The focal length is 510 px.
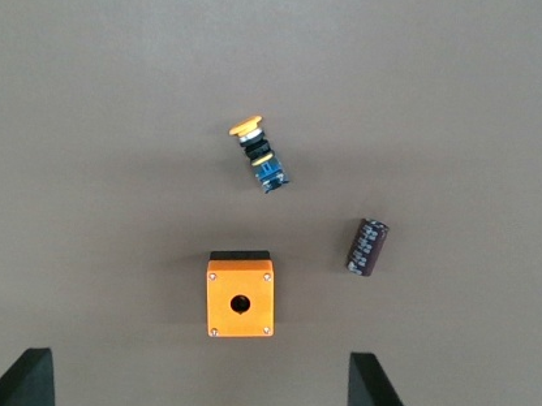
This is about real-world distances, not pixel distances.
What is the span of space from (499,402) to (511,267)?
18.7 cm

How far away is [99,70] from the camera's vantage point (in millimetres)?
537

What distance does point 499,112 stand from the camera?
578 millimetres

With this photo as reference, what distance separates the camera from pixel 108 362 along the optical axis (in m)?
0.631

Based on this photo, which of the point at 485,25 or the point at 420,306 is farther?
the point at 420,306

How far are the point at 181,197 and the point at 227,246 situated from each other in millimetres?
80

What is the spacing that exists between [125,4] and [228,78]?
135mm

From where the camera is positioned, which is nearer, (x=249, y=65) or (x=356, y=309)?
(x=249, y=65)

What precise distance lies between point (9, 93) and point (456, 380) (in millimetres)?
645

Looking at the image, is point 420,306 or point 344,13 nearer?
point 344,13

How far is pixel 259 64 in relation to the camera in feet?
1.793

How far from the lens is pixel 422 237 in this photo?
612mm

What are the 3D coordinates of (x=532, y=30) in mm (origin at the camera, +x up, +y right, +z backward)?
(188, 284, -556)

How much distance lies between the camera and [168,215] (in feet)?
1.920

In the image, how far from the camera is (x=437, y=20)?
0.546 metres

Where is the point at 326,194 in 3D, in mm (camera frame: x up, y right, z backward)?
(10, 63, -590)

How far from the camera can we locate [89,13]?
1.707 feet

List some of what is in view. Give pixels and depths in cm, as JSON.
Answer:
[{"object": "small dark cylinder", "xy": [366, 245], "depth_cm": 58.4}, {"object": "orange-capped button", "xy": [261, 155], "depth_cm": 54.1}, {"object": "orange box", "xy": [239, 298], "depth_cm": 56.2}]
